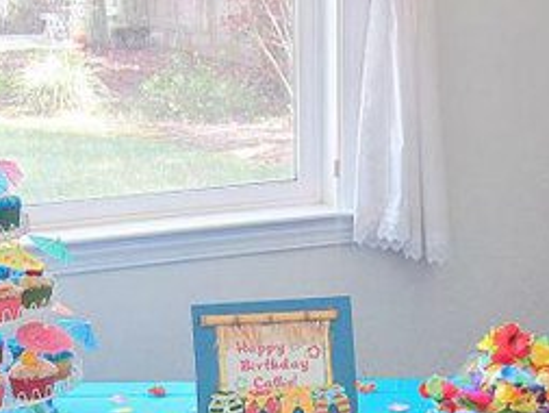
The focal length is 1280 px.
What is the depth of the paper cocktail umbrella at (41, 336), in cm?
188.1
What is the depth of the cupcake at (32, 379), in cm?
185.8
